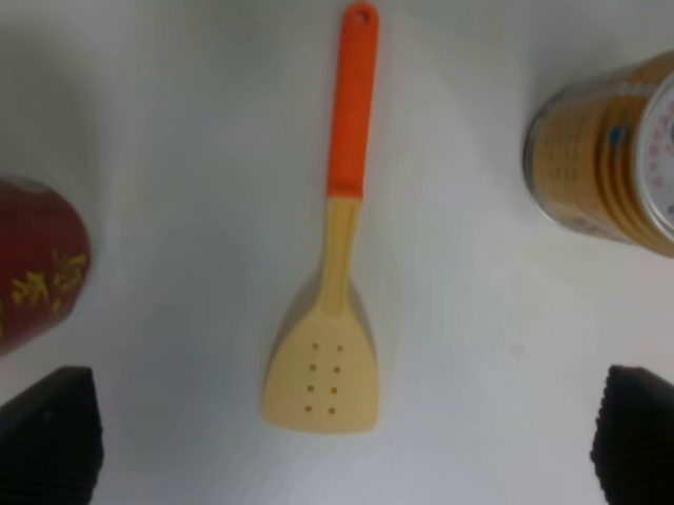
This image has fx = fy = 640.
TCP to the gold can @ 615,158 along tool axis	7 cm
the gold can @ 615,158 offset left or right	right by 8 cm
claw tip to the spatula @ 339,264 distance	13 cm
